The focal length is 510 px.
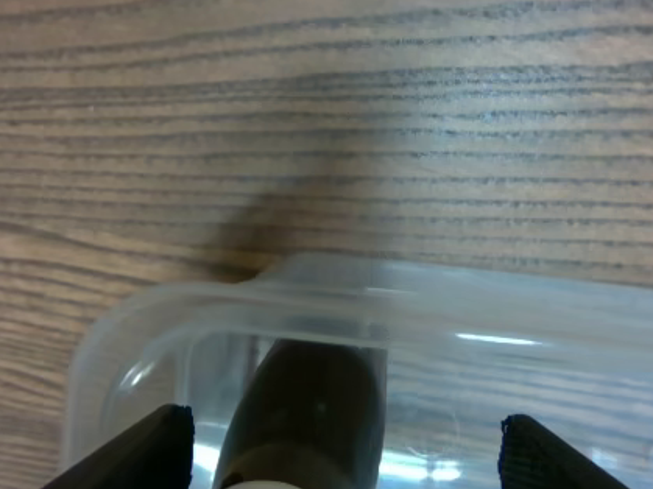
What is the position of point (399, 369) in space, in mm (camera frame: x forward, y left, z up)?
(175, -26, -44)

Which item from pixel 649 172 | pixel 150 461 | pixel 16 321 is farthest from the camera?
pixel 16 321

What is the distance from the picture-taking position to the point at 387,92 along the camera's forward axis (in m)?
0.16

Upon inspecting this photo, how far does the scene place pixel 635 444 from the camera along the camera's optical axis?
17.2cm

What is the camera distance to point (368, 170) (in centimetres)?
16.6

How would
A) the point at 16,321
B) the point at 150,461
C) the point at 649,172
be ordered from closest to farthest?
the point at 150,461 → the point at 649,172 → the point at 16,321

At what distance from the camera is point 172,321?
0.584 feet

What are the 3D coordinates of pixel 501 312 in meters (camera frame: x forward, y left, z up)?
(0.169, -0.059, -0.023)

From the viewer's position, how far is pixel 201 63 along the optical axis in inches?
6.51

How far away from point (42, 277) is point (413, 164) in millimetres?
134

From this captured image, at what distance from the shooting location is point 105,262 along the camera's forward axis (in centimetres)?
17.7

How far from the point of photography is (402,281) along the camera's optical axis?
170mm

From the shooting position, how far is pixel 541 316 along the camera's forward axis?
0.552 feet

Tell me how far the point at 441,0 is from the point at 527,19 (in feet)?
0.09

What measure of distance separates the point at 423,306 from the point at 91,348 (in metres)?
0.12

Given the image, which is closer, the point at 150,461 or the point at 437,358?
the point at 150,461

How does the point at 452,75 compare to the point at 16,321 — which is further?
the point at 16,321

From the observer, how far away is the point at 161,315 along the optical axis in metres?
0.18

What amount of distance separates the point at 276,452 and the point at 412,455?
11.4cm

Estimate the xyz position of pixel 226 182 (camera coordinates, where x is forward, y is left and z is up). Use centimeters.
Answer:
(17.0, 3.3, 2.0)

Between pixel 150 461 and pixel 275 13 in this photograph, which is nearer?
pixel 150 461

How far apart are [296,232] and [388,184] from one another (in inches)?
1.36
